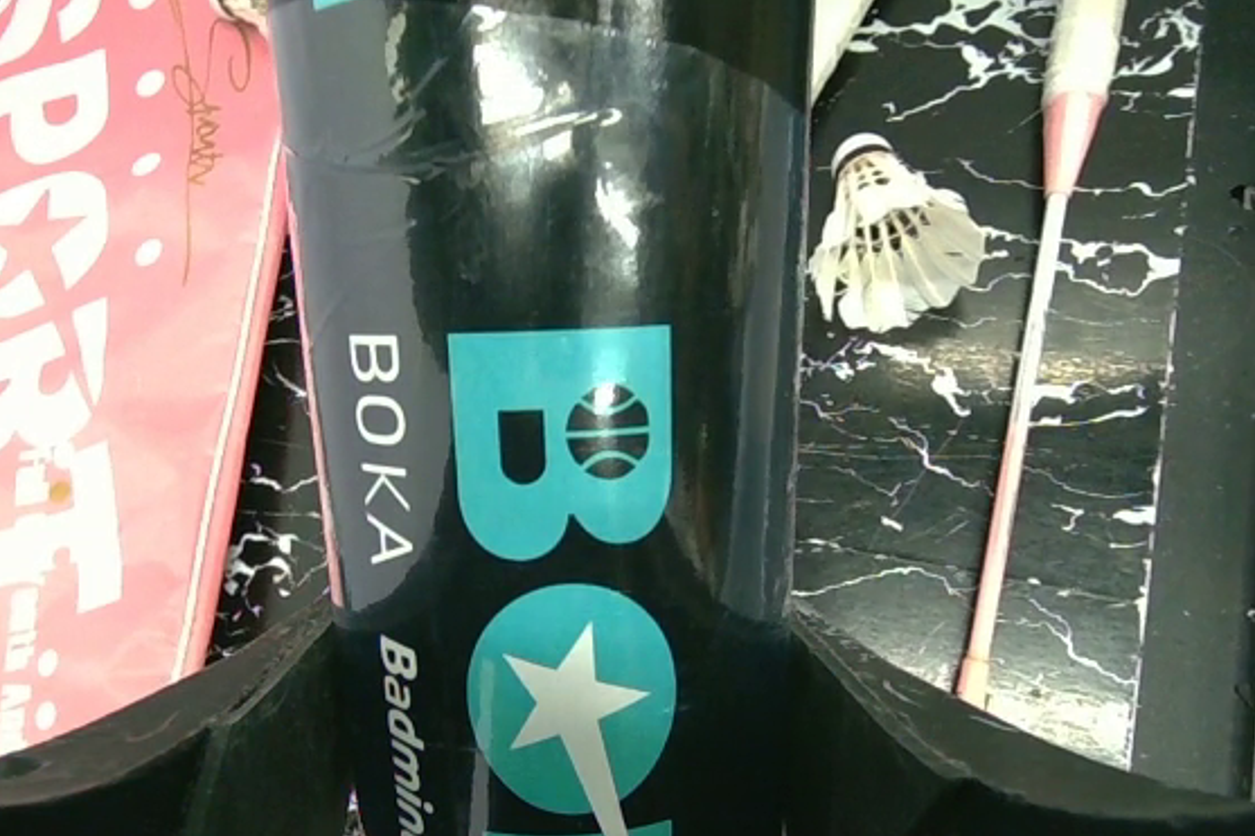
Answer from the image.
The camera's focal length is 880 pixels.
**Question:** How far should the jaws open to grab the shuttlecock at (902, 246), in centimetres? Number only.
**Answer:** 6.3

**Question:** What is the depth value of the shuttlecock at (902, 246), in centimetres? Number only.
**Answer:** 37.5

**Question:** If I'm looking through this camera, how far away is the dark BOKA tube at (546, 152), in centimetres? Number only.
**Answer:** 8.3

